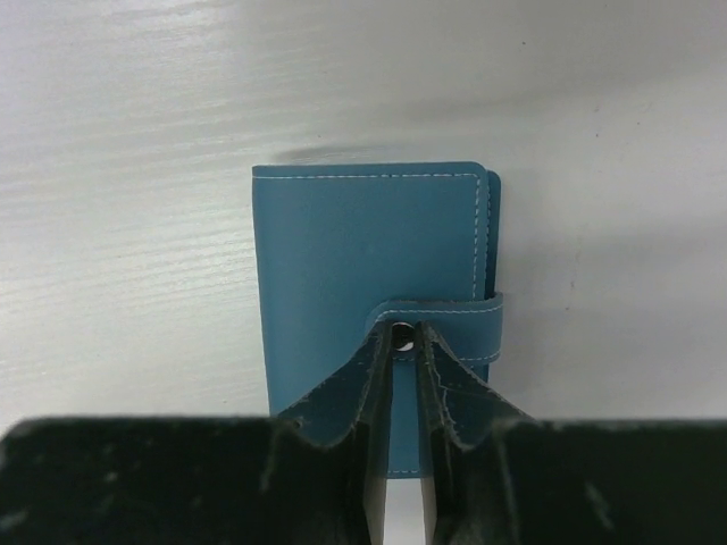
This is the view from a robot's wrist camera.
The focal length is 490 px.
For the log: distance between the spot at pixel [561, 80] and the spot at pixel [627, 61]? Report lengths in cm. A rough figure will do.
Approximately 2 centimeters.
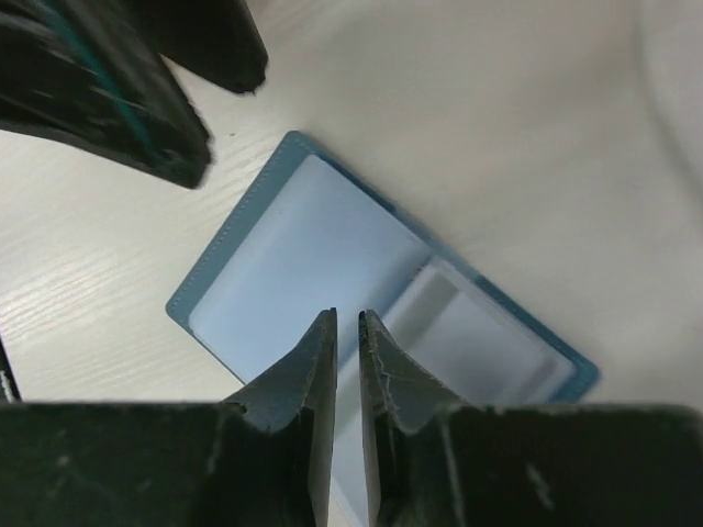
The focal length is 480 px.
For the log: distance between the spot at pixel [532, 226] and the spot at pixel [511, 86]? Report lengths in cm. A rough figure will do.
Approximately 6 centimeters.
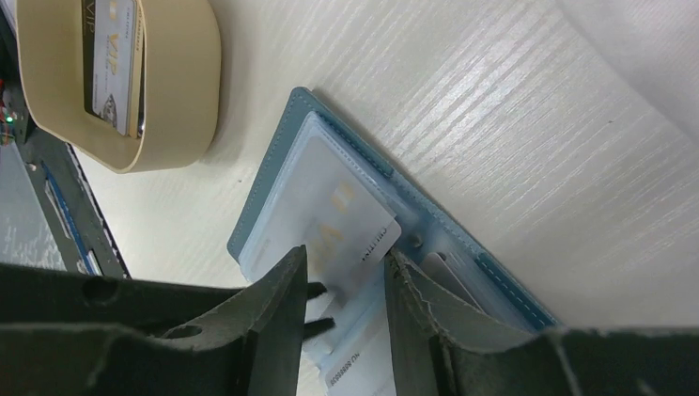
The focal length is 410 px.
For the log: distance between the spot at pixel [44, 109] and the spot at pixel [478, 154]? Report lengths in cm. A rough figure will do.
Approximately 31 centimeters.
